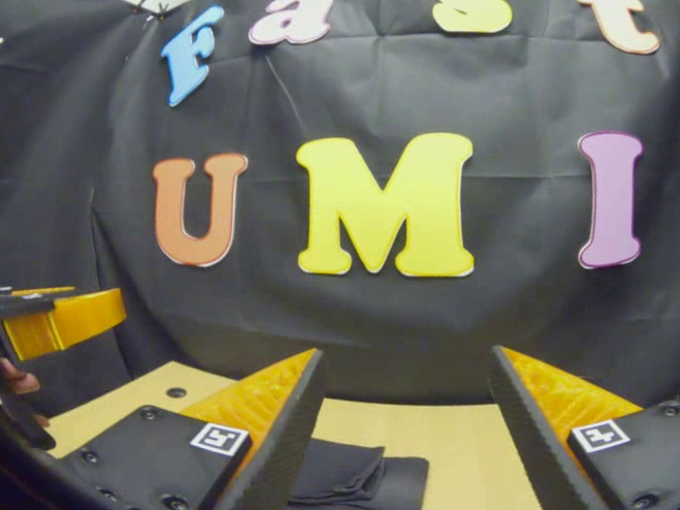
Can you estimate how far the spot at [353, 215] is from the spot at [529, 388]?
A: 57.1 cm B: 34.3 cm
A
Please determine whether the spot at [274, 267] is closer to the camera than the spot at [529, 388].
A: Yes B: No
B
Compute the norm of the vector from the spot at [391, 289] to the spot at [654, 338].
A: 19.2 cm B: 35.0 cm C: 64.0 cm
C
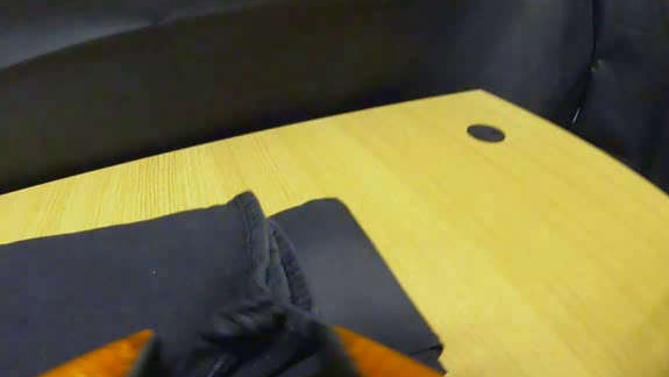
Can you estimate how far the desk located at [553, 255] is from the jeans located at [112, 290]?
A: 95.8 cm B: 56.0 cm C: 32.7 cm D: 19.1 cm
C
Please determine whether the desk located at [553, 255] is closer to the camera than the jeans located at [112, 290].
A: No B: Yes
A
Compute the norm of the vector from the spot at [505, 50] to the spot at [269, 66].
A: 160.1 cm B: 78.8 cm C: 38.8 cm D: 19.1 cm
C
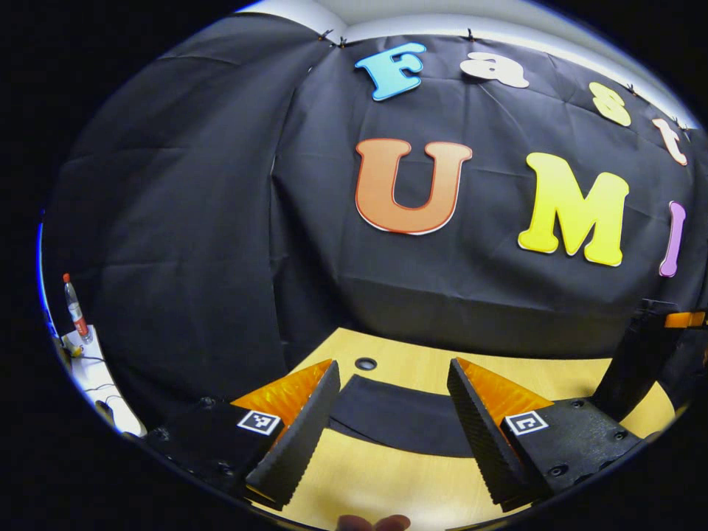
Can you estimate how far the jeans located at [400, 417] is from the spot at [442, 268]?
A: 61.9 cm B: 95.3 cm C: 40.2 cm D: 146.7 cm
C
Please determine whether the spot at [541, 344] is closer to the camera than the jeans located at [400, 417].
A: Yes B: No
B
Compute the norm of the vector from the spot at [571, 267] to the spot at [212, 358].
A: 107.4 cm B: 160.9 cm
A
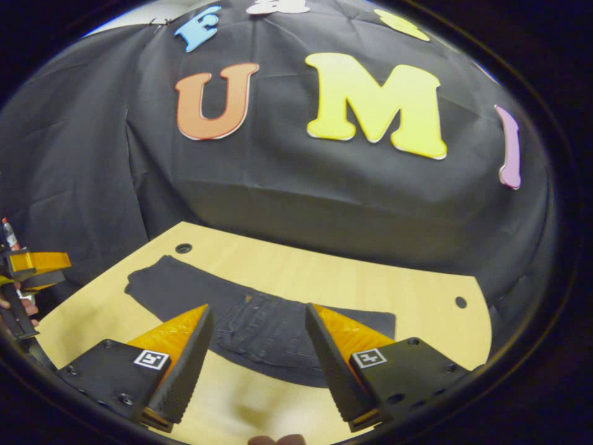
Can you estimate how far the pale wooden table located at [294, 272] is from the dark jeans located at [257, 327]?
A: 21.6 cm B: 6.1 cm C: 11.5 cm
A
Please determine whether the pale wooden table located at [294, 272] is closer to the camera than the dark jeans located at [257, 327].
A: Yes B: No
B
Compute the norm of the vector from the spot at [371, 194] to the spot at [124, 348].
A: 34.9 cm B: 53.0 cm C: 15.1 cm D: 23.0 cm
B
